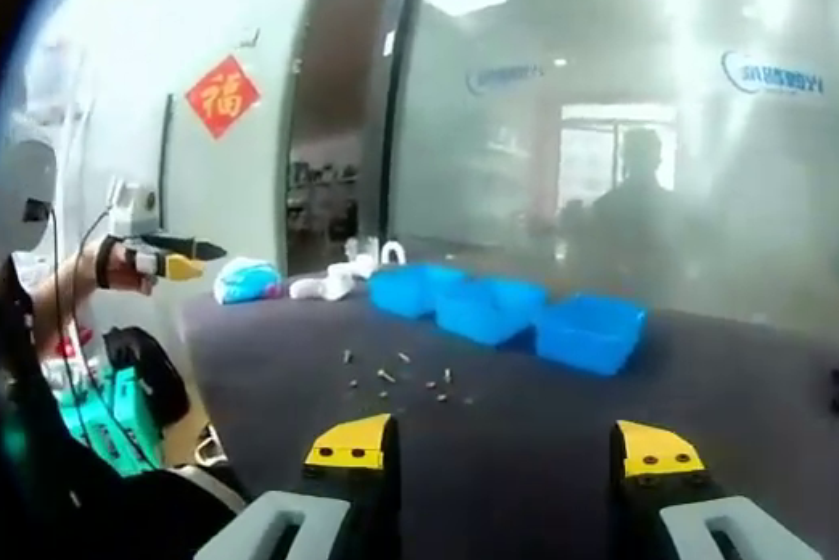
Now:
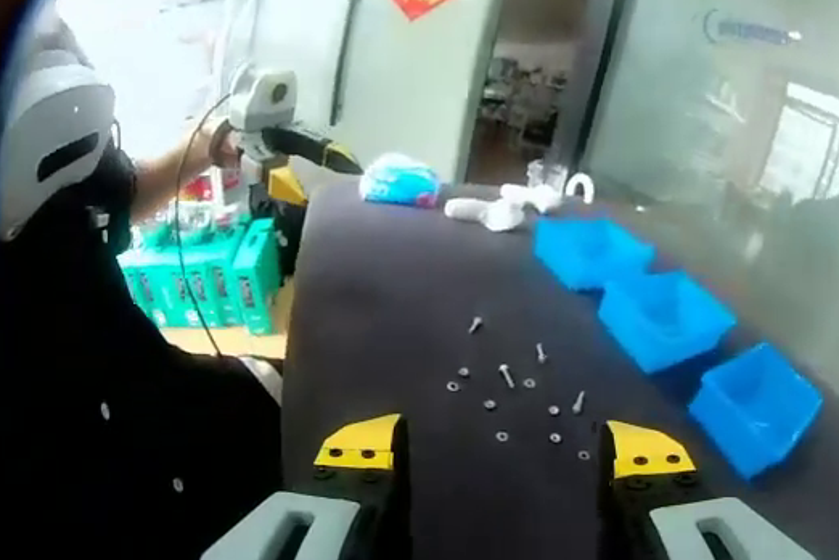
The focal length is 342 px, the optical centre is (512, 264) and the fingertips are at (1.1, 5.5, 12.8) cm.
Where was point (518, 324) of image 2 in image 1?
[380, 347]
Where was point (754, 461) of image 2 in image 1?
[610, 361]
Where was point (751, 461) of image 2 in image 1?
[608, 362]
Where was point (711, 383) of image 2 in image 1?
[545, 326]
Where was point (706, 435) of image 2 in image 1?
[562, 363]
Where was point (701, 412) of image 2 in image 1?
[547, 348]
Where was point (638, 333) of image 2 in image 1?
[476, 323]
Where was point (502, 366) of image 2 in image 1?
[380, 372]
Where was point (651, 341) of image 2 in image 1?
[489, 324]
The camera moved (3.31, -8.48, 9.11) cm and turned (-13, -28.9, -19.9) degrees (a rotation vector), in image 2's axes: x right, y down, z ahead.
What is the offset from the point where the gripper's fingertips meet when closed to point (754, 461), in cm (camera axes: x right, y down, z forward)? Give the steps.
Match in image 1: (610, 361)
Lens distortion: too large to triangulate
Estimated depth ≈ 21.3 cm
Right of the camera ≈ 22.0 cm
Down from the camera ≈ 17.9 cm
Offset = (right, down, depth) - fingertips = (22.0, 17.9, 21.3) - (1.1, 5.5, 12.8) = (20.9, 12.4, 8.5) cm
Would closing now pinch that exact spot? no
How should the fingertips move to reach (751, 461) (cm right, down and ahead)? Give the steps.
Match in image 1: (608, 362)
Lens distortion: too large to triangulate
Estimated depth ≈ 21.6 cm
Right of the camera ≈ 21.8 cm
Down from the camera ≈ 18.0 cm
Offset = (right, down, depth) - fingertips = (21.8, 18.0, 21.6) - (1.1, 5.5, 12.8) = (20.7, 12.5, 8.8) cm
Would closing now pinch that exact spot? no
